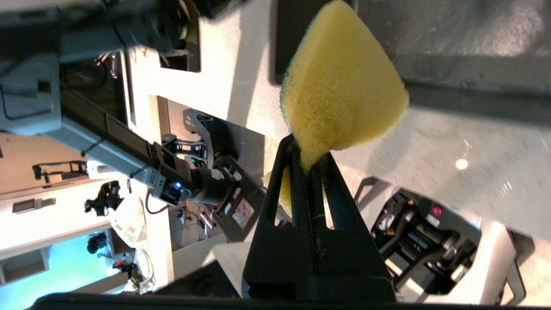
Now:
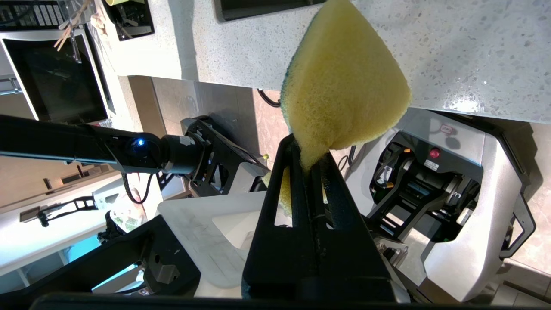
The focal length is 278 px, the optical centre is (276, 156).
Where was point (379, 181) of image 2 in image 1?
[380, 226]
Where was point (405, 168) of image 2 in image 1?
[407, 218]
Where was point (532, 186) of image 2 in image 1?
[525, 254]
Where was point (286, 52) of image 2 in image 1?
hidden
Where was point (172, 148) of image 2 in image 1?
[204, 180]
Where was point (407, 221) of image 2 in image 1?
[405, 271]
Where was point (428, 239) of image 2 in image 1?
[421, 290]
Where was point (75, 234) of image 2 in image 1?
[65, 232]
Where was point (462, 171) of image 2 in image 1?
[461, 231]
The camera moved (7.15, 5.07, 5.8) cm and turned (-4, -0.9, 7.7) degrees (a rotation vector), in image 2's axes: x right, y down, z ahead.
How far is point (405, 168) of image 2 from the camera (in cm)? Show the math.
In image 1: (407, 218)
Lens distortion: small
Corrected for the turn = (407, 218) rotated by (4, 0.9, -7.7) degrees = (417, 180)
Disparity in x = 417 - 405 = 12 px
Pixels from centre = 417 - 276 = 141 px
Depth = (focal length * move right - pixels from centre * move ahead) / disparity = (278 * 7.15 - 141 * 5.8) / 12 = (1987.7 - 817.8) / 12 = 1169.9 / 12 = 97.5 cm
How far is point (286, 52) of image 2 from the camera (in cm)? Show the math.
In image 1: hidden, so can't triangulate
Estimated depth ≈ 35.7 cm
